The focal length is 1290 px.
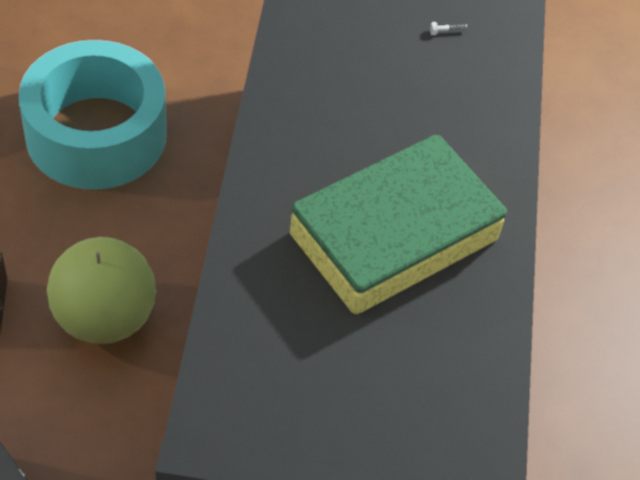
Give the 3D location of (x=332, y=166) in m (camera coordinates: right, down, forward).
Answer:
(0.007, -0.040, 0.693)

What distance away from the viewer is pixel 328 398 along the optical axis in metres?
0.61

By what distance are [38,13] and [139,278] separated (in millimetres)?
322

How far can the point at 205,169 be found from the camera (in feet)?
3.22

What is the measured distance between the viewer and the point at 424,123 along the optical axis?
2.348ft

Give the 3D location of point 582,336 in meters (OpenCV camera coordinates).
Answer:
(0.187, 0.069, 0.919)

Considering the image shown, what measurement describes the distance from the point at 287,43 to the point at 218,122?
274mm

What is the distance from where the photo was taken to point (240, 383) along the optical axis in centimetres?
61.0

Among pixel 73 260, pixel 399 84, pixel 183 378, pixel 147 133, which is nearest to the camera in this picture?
pixel 183 378

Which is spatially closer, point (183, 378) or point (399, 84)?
point (183, 378)

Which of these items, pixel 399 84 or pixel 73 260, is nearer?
pixel 399 84

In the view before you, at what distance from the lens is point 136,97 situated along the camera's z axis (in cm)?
99.5

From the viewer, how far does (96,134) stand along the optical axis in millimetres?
931

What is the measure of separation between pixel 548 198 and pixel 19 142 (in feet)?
1.34

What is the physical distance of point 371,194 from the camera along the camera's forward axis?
2.137 feet

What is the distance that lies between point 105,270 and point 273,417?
0.902ft

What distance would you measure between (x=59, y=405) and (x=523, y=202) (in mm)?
352

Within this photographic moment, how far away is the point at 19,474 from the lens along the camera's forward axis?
0.74 metres

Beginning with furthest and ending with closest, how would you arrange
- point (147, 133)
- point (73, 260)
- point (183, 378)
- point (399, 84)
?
1. point (147, 133)
2. point (73, 260)
3. point (399, 84)
4. point (183, 378)

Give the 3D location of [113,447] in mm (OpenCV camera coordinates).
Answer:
(-135, 135, 840)

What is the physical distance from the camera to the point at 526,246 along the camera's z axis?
2.201 feet

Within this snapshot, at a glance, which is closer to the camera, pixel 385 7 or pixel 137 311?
pixel 385 7

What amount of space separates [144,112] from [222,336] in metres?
0.36
